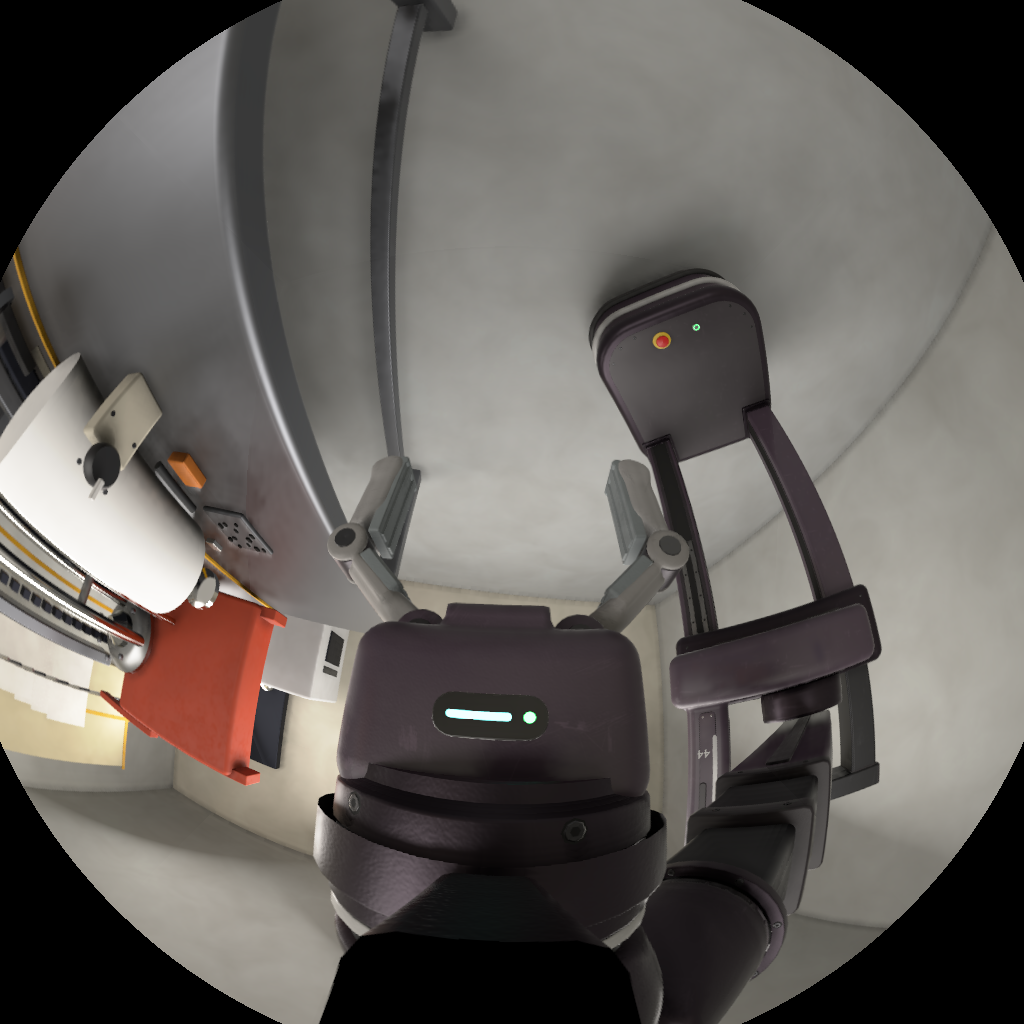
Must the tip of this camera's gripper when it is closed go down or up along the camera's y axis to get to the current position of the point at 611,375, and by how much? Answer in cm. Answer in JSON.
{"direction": "up", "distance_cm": 34.1}

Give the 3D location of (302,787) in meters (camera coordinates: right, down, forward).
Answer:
(-1.608, 2.115, 1.621)

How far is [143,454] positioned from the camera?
35.2cm

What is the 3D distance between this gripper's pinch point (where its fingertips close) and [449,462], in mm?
1452

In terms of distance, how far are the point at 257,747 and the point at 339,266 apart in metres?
3.082

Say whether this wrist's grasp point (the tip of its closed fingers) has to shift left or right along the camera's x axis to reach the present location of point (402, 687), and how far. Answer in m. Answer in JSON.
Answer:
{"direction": "left", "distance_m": 0.018}

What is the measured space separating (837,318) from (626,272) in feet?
2.856

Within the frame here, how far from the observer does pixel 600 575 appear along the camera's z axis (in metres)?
2.480

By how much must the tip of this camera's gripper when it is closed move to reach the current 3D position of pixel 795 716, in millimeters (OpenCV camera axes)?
(397, 301, 172)

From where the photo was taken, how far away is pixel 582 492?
165.9 cm

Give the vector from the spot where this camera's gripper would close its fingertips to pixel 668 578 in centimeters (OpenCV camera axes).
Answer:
(4.5, 3.3, -3.2)

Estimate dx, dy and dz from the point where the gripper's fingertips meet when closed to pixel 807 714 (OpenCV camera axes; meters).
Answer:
(0.410, 0.295, 0.159)

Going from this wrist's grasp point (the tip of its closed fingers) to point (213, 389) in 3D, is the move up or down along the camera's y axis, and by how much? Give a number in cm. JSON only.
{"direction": "up", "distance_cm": 12.9}

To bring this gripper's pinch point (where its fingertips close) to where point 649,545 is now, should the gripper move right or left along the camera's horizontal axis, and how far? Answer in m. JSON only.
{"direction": "right", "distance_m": 0.038}

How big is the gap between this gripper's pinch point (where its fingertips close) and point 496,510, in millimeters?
1713

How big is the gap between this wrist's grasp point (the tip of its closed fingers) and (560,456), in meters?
1.374

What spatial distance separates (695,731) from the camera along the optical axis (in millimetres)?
457

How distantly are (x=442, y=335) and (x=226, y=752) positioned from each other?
5.036ft

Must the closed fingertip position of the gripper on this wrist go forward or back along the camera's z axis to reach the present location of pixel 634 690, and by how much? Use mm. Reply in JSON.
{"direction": "back", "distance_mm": 68}

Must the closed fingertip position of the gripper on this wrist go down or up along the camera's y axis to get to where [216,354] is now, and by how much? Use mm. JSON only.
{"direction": "up", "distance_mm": 151}
